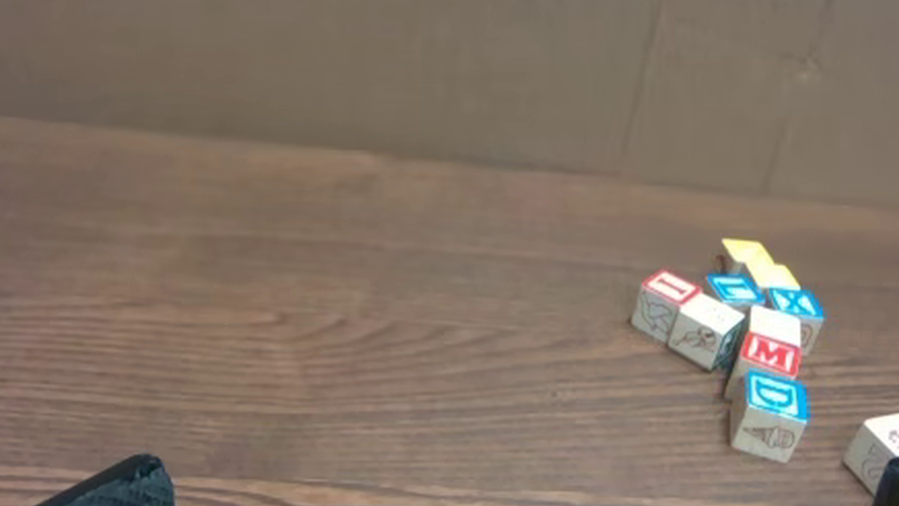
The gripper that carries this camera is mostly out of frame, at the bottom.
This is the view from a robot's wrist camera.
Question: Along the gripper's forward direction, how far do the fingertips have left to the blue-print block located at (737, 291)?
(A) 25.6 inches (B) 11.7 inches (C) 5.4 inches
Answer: (B) 11.7 inches

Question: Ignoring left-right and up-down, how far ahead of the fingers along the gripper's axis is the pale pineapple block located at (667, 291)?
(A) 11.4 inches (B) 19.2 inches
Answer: (A) 11.4 inches

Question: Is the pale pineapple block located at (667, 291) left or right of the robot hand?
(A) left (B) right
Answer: (B) right

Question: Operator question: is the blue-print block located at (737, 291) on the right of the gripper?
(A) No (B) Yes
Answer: (B) Yes

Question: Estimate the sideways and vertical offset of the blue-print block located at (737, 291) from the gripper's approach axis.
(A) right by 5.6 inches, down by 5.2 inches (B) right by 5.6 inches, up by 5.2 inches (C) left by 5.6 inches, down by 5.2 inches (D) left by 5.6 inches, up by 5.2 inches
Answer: (A) right by 5.6 inches, down by 5.2 inches

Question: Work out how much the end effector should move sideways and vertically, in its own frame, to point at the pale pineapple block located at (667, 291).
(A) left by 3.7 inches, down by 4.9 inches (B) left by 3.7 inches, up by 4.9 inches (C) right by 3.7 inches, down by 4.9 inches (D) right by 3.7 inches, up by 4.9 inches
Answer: (C) right by 3.7 inches, down by 4.9 inches

